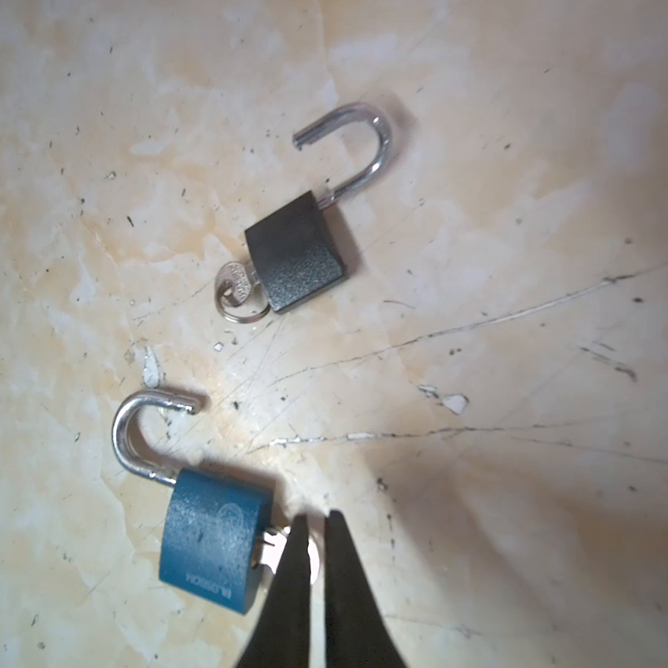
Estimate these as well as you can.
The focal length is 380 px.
Does the blue padlock near (218, 516) appear somewhere other than right of the photo's centre?
a. yes
b. no
-> a.
After turning this image 90 degrees to the right, is the blue padlock near (218, 516) in the top or bottom half?
a. bottom
b. top
-> b.
If each object's y is its pixel distance from the top edge of the image, which is farther from zero, the blue padlock near (218, 516) or the black padlock near (296, 265)?
a. the black padlock
b. the blue padlock
-> b.
